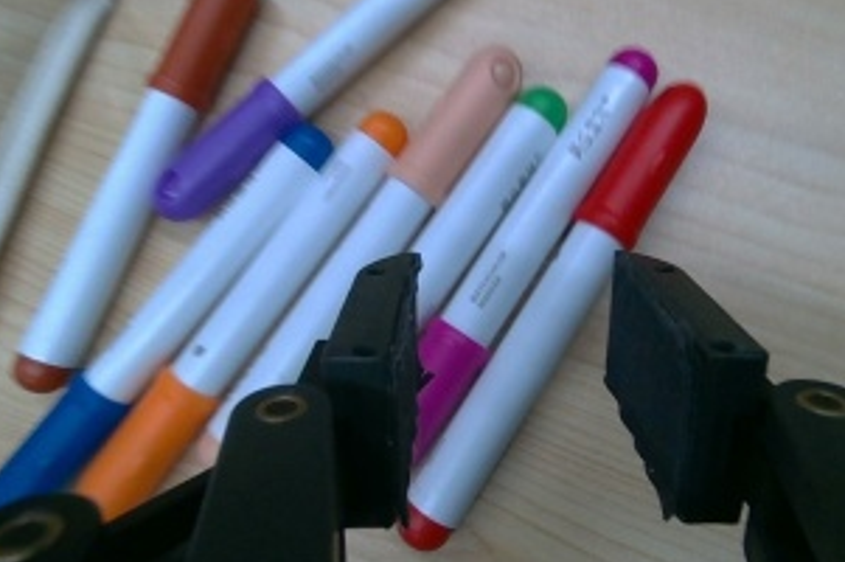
> Along the horizontal axis of the image, is the magenta marker at pixel (x=461, y=332) left or right of the red cap at pixel (x=627, y=192)?
left
> Left or right: which way does the red marker at pixel (x=211, y=26) travel to reach the red cap at pixel (x=627, y=192) in this shot?
right
> As the frame is displayed, does the red cap at pixel (x=627, y=192) sit down or up from the red marker at pixel (x=211, y=26)?
down
> The red marker at pixel (x=211, y=26) doesn't move. Which direction in the frame, up or down, does the magenta marker at pixel (x=461, y=332) have to travel to reach it?
up
